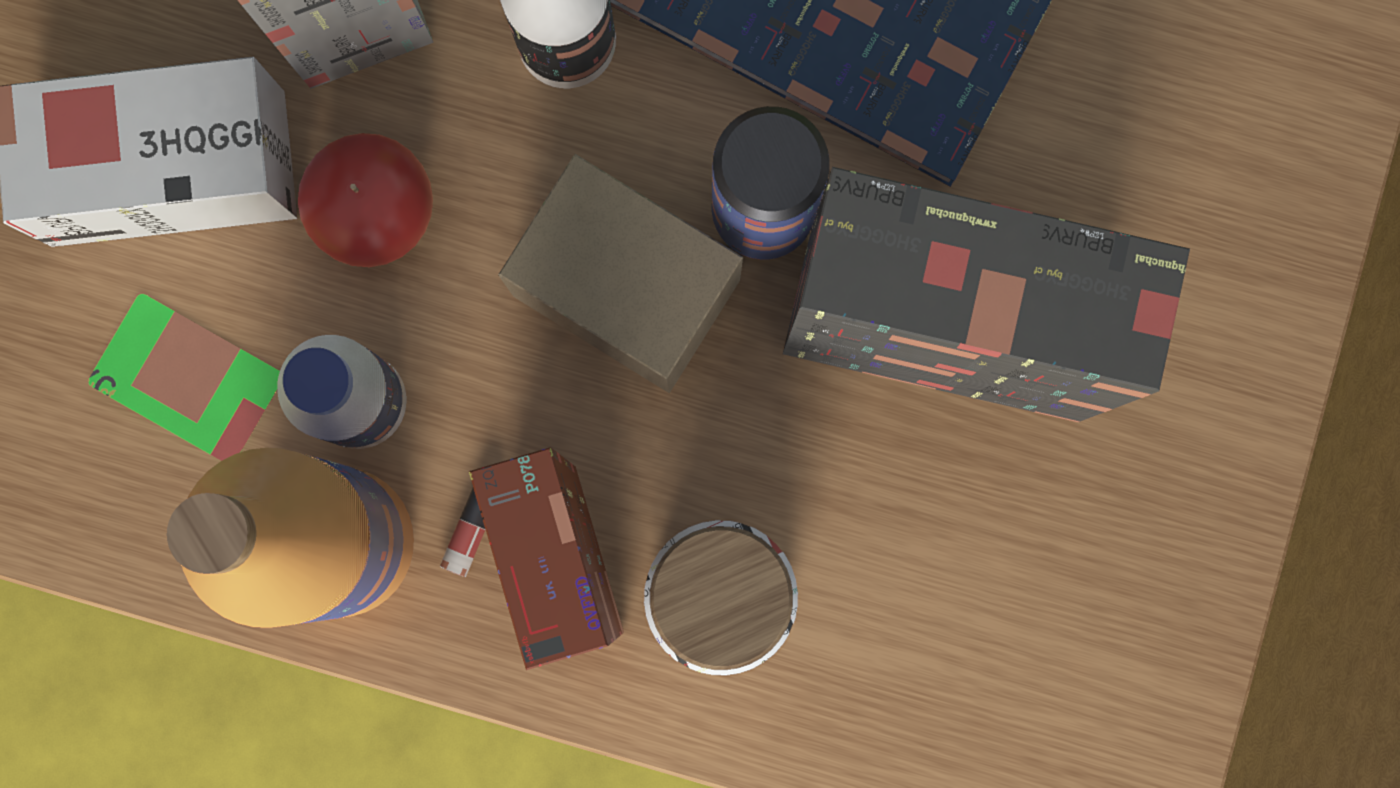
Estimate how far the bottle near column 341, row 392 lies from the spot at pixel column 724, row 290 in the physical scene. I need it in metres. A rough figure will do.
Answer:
0.19 m
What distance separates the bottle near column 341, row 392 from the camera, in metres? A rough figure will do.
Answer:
1.01 m
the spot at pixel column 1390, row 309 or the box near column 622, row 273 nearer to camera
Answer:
the box near column 622, row 273
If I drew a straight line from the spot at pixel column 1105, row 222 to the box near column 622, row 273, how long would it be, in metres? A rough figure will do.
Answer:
0.26 m
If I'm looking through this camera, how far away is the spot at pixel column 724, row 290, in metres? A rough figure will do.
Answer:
1.07 m
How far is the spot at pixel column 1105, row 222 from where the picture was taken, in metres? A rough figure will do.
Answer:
1.14 m
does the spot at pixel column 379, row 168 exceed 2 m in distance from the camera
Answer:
no
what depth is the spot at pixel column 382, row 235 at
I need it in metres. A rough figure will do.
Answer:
1.09 m
